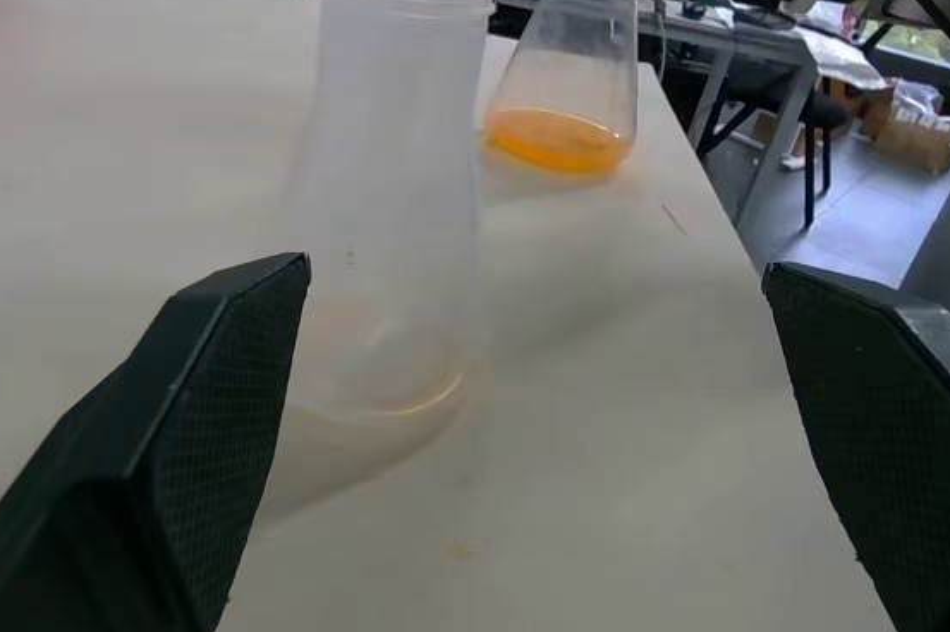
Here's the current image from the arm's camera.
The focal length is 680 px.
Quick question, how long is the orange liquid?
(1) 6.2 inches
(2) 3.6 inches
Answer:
2
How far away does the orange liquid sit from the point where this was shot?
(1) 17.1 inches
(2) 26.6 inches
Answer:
1
